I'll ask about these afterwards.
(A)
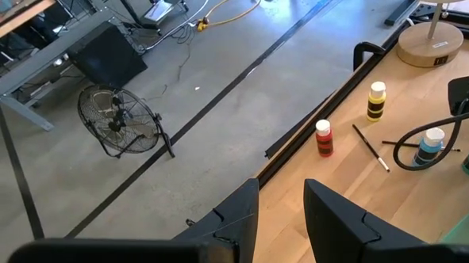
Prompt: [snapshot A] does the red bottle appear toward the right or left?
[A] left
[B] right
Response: [B]

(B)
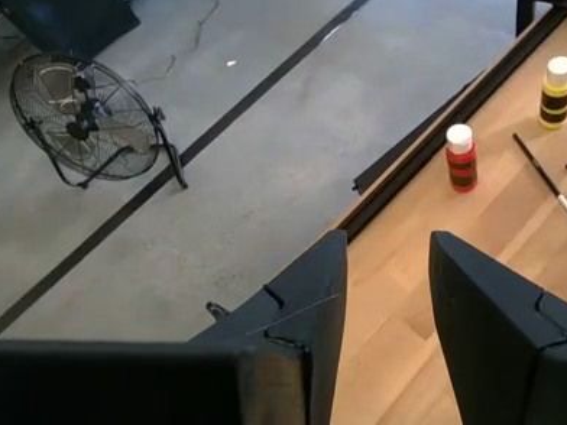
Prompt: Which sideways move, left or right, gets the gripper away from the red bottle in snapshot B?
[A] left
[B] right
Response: [A]

